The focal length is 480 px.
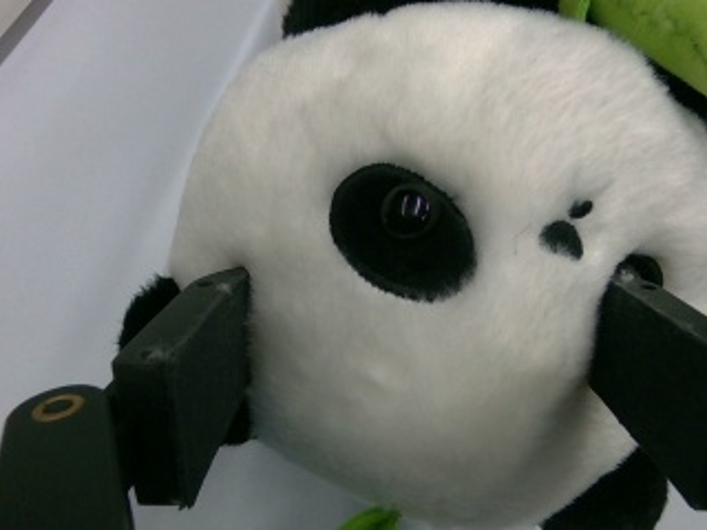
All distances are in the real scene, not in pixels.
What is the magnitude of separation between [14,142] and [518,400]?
0.674 ft

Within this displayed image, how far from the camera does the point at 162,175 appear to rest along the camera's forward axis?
0.192m

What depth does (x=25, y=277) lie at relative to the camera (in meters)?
0.171

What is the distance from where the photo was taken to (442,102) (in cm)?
8.8

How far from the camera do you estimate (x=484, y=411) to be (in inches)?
3.70

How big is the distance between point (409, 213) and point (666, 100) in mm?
57

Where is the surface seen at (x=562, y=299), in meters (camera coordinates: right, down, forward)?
(0.036, 0.006, 0.080)

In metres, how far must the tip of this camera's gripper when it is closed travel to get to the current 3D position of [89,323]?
0.119

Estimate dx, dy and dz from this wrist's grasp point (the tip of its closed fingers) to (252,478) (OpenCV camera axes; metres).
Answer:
(-0.047, 0.060, 0.041)

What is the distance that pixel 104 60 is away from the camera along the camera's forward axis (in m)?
0.210

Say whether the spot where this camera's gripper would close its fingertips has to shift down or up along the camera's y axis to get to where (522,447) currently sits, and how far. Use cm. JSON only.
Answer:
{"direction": "down", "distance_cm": 3.2}

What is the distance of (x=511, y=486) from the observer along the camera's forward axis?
10.8cm

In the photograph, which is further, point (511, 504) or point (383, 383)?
point (511, 504)

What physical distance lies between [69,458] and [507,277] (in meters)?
0.065

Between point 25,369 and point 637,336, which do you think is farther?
point 25,369

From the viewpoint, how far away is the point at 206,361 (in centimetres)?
7.0

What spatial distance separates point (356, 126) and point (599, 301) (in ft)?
0.176

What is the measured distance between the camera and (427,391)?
85 mm

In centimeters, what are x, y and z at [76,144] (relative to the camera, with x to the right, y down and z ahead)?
(-10.9, -4.8, 19.4)

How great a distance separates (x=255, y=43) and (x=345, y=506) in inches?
7.80

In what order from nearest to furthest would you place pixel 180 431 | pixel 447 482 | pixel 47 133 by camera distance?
pixel 180 431, pixel 447 482, pixel 47 133

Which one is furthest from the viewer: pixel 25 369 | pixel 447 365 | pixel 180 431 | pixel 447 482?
pixel 25 369

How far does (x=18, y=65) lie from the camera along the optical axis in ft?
0.672

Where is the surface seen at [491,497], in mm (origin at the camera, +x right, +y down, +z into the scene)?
(32, 54, 110)

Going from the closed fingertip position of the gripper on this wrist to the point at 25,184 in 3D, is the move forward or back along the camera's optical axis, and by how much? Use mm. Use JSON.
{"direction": "forward", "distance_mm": 72}

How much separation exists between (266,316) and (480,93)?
0.057 meters

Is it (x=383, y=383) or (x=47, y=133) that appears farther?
(x=47, y=133)
